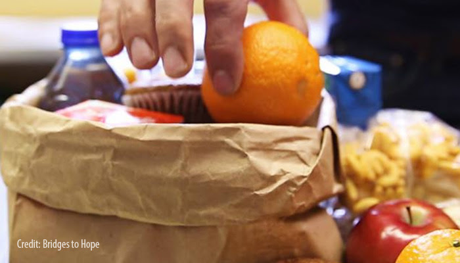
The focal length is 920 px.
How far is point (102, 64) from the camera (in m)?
0.741
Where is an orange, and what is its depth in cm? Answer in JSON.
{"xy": [271, 79], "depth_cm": 61.2}
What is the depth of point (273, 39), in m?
0.624
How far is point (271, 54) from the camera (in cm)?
61.8
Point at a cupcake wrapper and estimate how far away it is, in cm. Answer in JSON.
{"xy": [171, 102], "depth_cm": 69.8}
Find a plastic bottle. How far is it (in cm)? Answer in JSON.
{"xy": [81, 71], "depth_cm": 73.3}
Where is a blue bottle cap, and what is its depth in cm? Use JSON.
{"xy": [79, 34], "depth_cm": 71.8}
